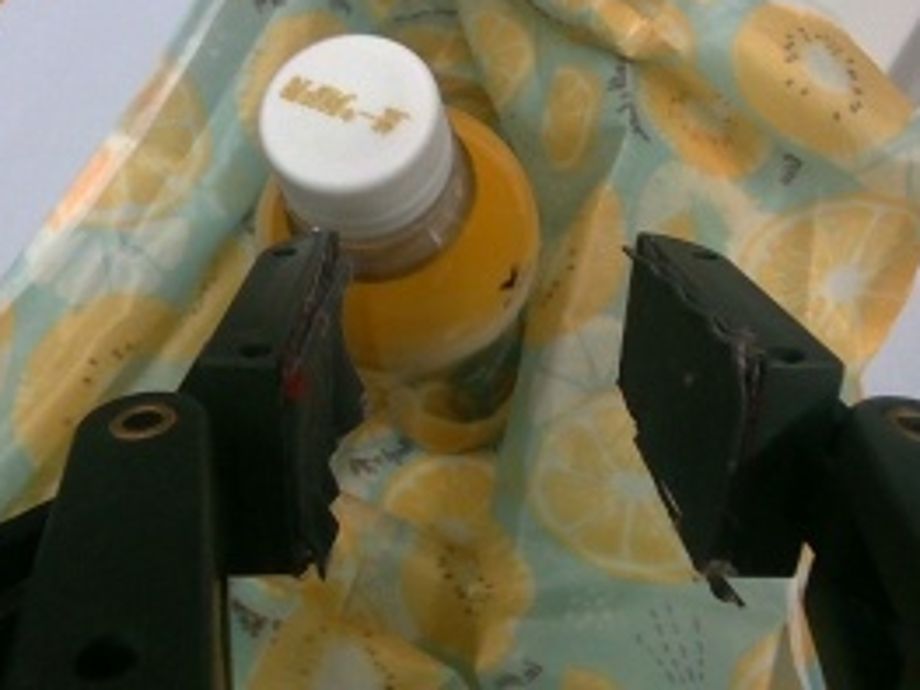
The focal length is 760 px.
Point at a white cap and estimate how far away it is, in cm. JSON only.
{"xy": [358, 134], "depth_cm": 11.8}
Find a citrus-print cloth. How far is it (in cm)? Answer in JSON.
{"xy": [701, 120], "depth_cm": 22.1}
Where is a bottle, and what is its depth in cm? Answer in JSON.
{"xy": [397, 173], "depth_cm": 11.6}
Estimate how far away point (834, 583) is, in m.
0.071
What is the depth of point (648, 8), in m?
0.212
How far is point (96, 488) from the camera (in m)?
0.062
